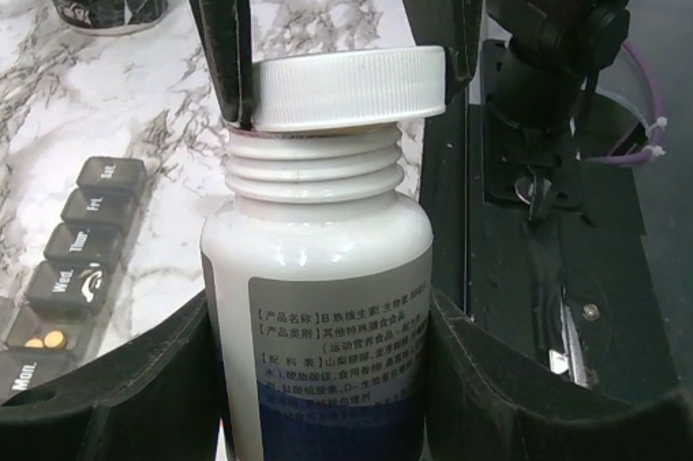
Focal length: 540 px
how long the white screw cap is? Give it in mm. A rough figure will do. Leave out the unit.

33

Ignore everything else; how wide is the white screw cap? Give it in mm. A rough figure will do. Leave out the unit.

12

